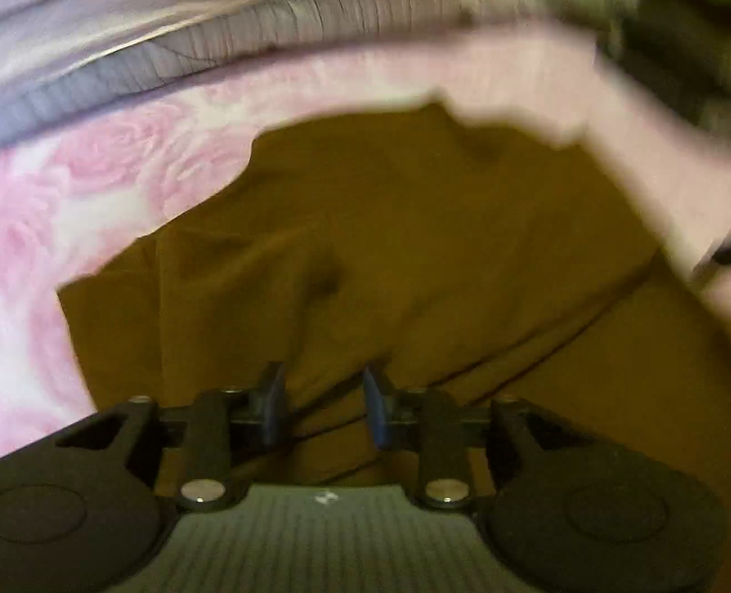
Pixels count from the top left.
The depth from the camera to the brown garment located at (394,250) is 24.8 cm.
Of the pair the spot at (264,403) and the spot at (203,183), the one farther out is the spot at (203,183).
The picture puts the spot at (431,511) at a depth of 6.1 cm.
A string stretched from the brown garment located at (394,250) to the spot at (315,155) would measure 10.5 cm.
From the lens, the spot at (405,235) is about 25.7 cm away.
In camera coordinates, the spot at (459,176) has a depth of 29.8 cm.
